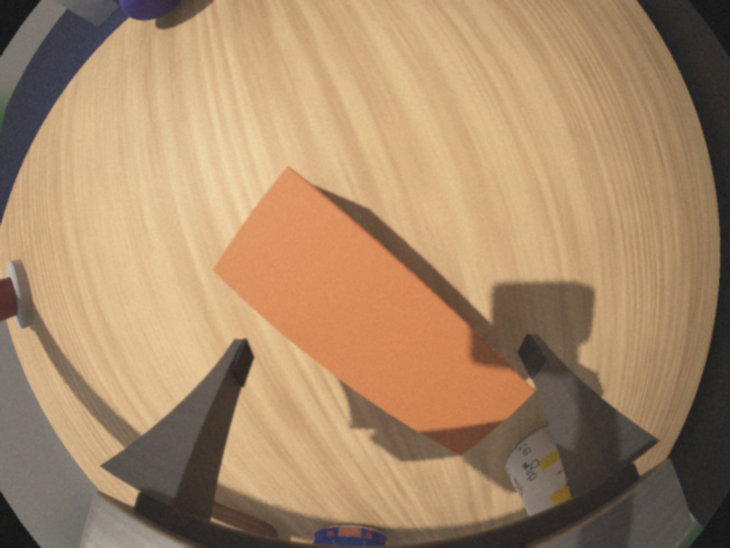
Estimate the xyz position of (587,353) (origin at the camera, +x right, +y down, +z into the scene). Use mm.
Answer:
(144, 51, 122)

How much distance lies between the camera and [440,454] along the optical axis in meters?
0.13

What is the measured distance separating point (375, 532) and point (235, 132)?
29.6cm

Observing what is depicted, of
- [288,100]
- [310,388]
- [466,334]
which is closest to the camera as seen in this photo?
[466,334]

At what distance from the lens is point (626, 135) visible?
0.319 feet

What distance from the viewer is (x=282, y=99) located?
0.10 m

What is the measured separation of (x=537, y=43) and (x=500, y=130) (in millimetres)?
81

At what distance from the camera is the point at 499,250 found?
4.44 inches

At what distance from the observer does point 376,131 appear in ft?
0.34

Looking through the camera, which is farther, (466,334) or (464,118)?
(464,118)

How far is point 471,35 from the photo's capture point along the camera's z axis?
0.305 feet

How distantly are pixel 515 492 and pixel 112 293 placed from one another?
1.151 ft

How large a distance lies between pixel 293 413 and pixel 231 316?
63 mm

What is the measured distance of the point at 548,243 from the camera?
0.366 feet

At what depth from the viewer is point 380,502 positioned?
144 mm

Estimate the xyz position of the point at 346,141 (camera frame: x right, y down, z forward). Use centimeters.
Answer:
(-0.8, -5.8, 10.6)

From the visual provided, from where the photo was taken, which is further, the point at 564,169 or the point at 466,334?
the point at 564,169
